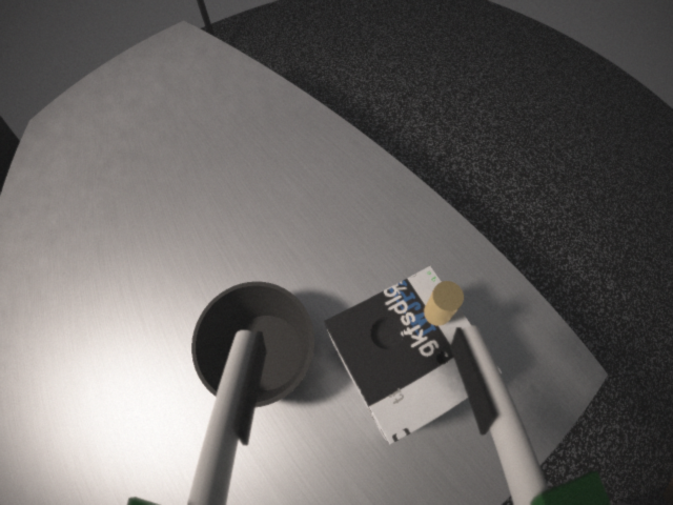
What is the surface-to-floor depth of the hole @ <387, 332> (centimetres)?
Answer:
0.5 centimetres
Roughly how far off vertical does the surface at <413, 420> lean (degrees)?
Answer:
90°
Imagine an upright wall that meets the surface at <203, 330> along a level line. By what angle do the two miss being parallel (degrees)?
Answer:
16°
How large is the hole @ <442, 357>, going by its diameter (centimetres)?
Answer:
0.8 centimetres
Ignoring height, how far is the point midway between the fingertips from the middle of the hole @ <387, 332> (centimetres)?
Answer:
3.0 centimetres
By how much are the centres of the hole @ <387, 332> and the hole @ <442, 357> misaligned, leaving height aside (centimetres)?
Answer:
3.8 centimetres
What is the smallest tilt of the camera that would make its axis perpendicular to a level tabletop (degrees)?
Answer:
30°
